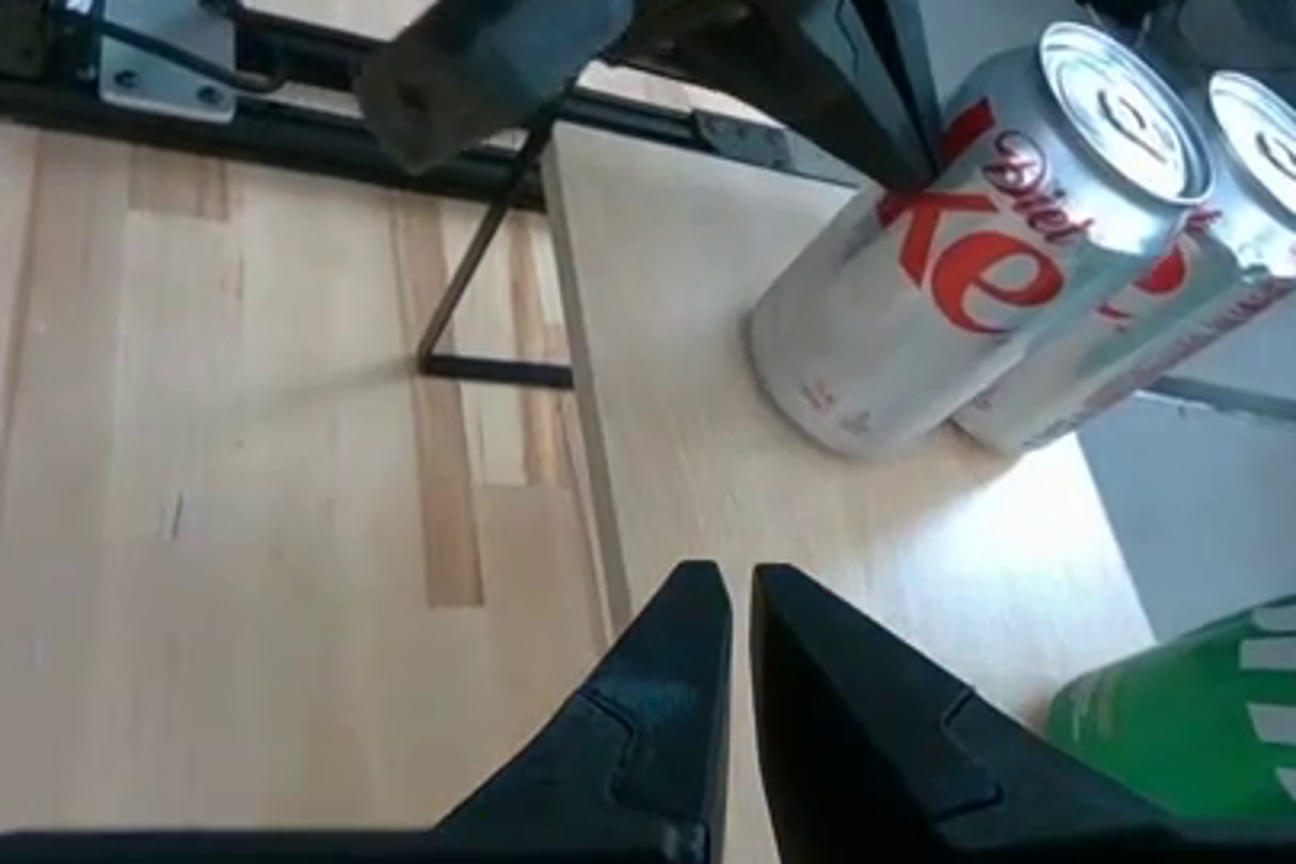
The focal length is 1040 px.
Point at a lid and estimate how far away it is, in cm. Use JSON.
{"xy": [1124, 110], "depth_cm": 24.3}
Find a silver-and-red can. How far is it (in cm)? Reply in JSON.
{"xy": [961, 270], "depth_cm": 25.3}
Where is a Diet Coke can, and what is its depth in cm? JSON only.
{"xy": [1281, 212], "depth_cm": 26.1}
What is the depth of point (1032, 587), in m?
0.329
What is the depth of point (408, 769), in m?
0.358
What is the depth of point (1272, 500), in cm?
223.4
